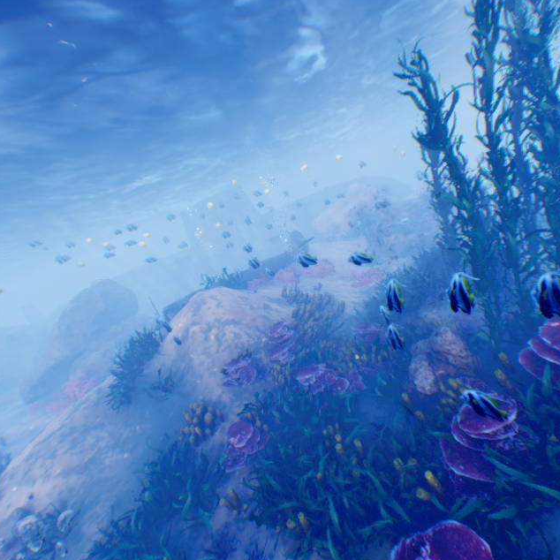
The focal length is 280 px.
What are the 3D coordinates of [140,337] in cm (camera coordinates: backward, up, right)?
(-1179, -243, -581)

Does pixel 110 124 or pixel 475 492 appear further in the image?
pixel 110 124

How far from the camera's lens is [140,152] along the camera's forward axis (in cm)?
1857

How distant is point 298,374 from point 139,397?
5.97m

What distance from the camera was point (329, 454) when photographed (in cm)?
618

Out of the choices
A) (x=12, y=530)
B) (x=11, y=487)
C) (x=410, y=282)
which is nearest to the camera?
(x=12, y=530)

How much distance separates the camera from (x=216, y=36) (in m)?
10.6

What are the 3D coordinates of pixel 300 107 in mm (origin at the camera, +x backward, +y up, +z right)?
(-21609, 13176, 1591)

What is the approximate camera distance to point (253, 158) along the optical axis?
107ft

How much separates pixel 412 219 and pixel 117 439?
75.0ft

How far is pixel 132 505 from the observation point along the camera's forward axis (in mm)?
7203

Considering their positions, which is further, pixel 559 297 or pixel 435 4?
pixel 435 4

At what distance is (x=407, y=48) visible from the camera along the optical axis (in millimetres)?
18239

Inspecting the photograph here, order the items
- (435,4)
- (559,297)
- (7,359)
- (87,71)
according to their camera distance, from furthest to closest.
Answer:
(7,359), (435,4), (87,71), (559,297)

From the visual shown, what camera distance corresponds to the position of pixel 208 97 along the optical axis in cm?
1482

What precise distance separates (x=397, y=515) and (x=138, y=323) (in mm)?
20906

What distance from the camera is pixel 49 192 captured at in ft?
63.5

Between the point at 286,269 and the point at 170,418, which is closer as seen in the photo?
the point at 170,418

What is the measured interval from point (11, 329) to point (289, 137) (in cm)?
3200

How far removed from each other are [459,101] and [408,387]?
59.0 metres

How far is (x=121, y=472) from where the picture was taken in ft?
26.4

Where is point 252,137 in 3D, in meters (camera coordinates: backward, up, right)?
(-24.46, 12.32, -2.40)

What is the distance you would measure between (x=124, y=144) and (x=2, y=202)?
9.38m
